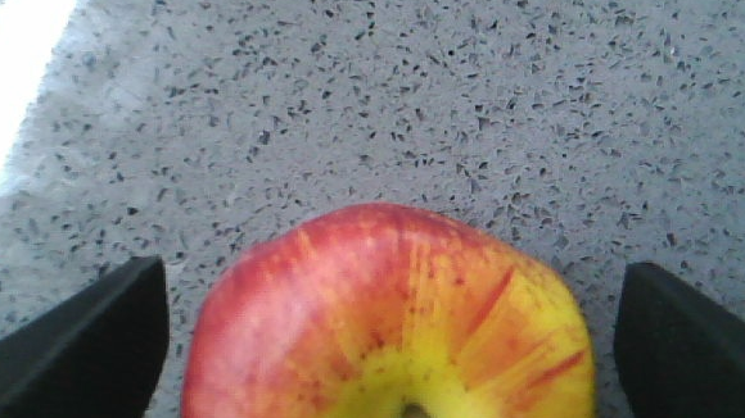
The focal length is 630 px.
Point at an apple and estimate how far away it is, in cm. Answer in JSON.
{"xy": [383, 340], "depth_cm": 10.3}
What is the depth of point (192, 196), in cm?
16.3
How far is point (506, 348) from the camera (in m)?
0.10
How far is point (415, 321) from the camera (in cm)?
10.4
